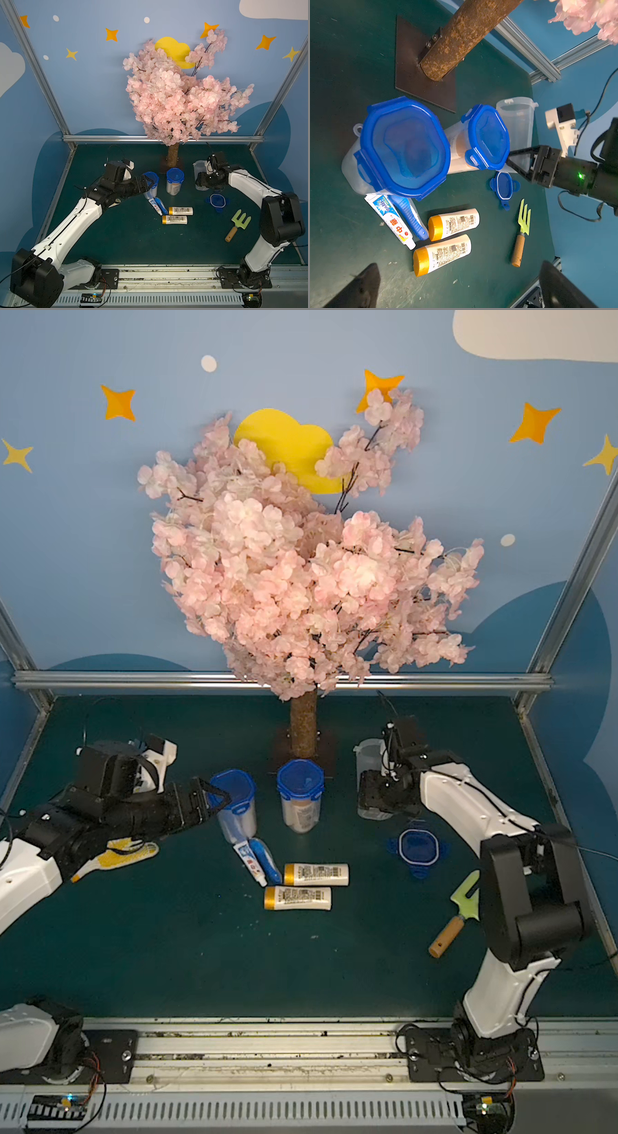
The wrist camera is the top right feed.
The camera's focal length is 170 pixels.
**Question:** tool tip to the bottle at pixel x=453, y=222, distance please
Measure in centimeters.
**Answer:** 24.1

